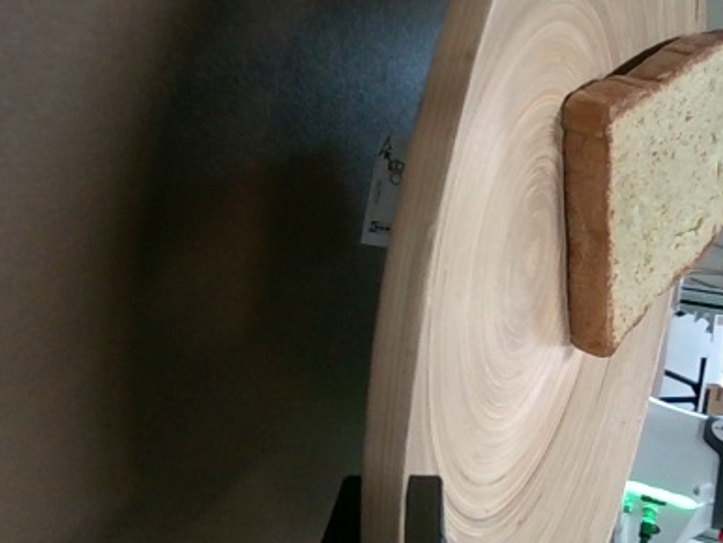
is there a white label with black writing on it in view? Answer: Yes, there's a small white label with black writing on the dark surface.
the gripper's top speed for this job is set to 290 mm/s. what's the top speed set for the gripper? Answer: It's set to 290 mm/s.
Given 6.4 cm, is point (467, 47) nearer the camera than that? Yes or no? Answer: No
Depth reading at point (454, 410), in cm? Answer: Approx. 19.7 cm
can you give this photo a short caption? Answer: A slice of bread sits on a round wooden board, seen sideways from a gripper's camera.
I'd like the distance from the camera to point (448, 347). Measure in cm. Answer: Approx. 18.8 cm
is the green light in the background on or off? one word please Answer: on
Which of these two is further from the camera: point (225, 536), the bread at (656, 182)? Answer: The bread at (656, 182)
